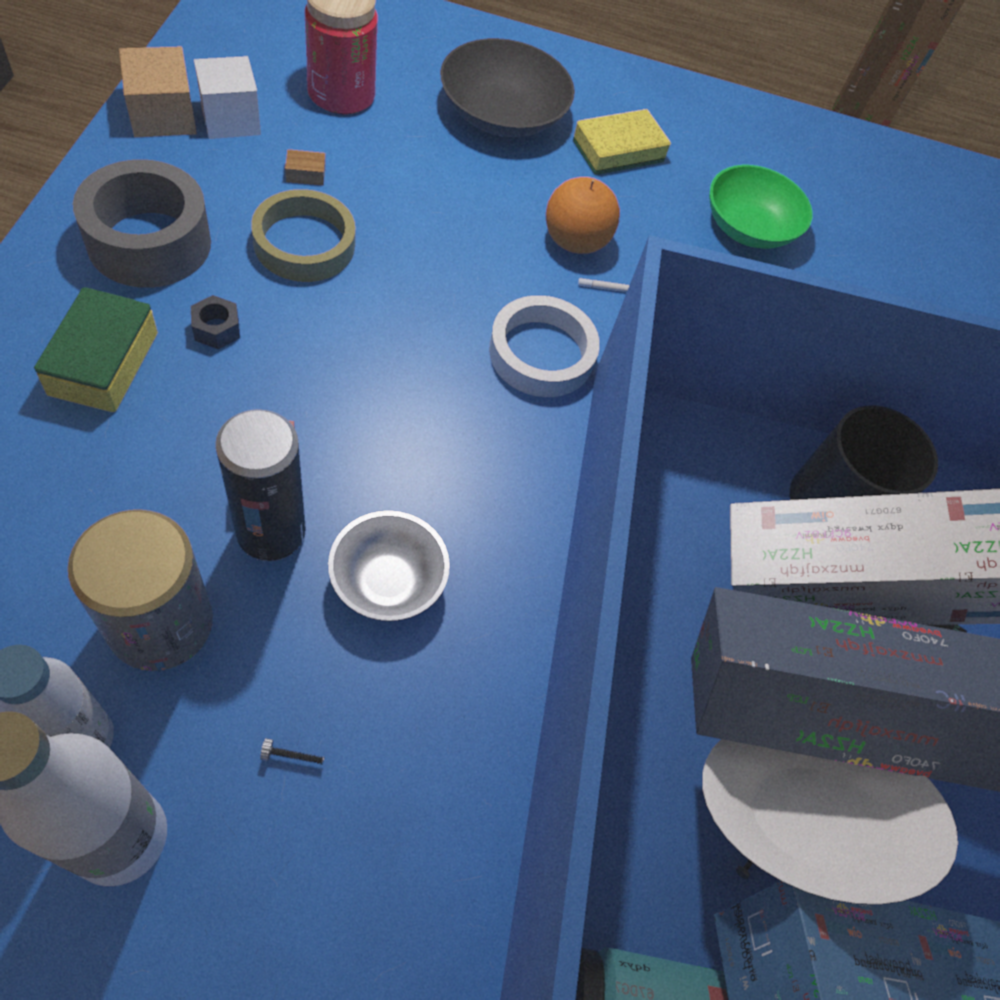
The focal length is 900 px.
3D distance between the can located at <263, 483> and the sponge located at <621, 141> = 59.4 cm
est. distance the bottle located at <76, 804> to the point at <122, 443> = 35.8 cm
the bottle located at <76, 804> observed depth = 44.0 cm
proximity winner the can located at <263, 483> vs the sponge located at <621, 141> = the can
